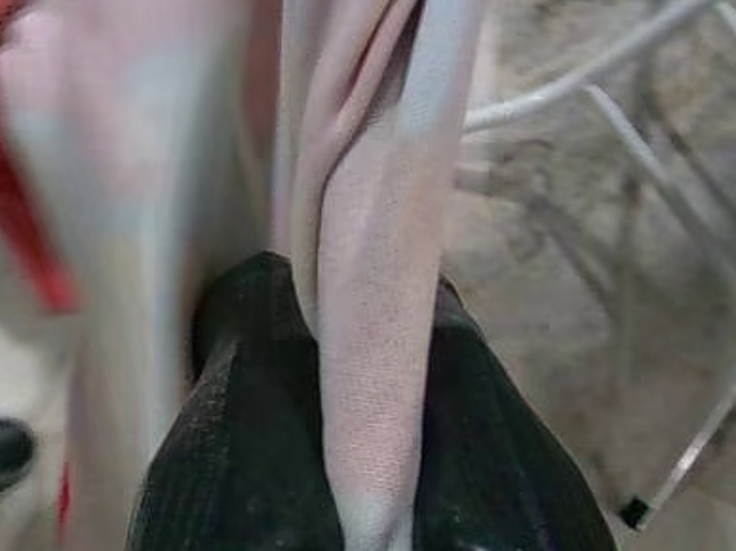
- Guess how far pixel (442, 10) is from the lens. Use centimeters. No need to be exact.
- Around 6 cm.
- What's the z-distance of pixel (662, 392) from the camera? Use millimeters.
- I'd say 897 mm.
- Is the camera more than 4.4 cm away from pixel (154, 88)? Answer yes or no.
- yes
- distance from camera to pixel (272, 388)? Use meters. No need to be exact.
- 0.06 m.
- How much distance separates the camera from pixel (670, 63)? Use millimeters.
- Maybe 982 mm.
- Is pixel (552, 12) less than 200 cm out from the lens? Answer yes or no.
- yes
